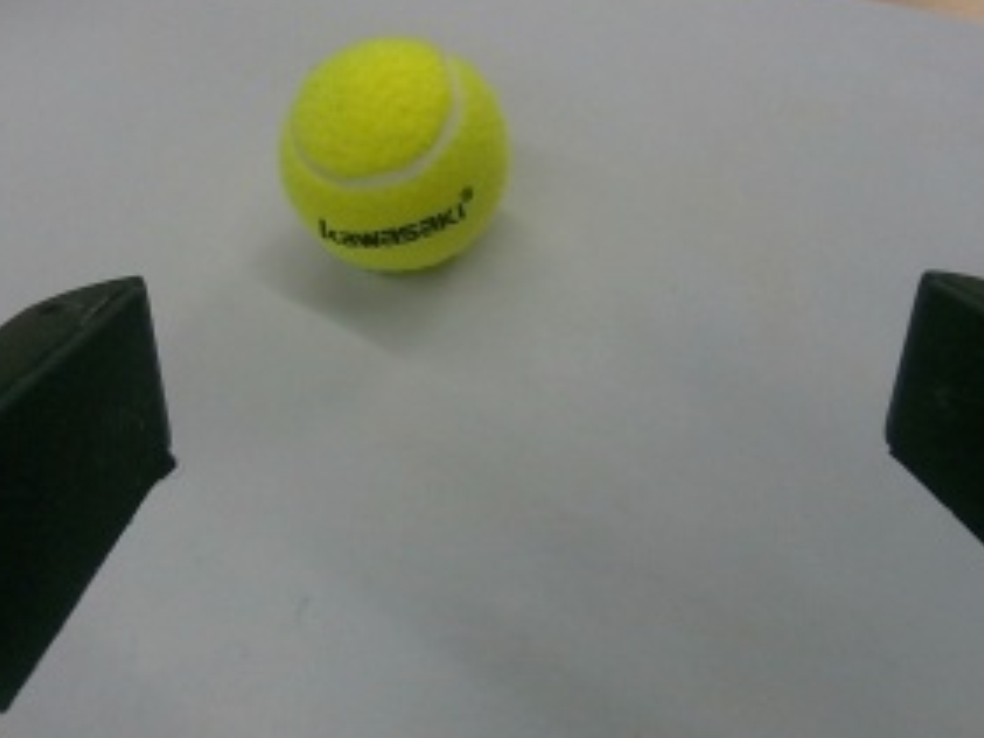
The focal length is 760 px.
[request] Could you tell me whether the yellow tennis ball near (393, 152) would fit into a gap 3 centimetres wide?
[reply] No.
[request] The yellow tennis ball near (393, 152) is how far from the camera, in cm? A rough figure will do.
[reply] 20 centimetres.
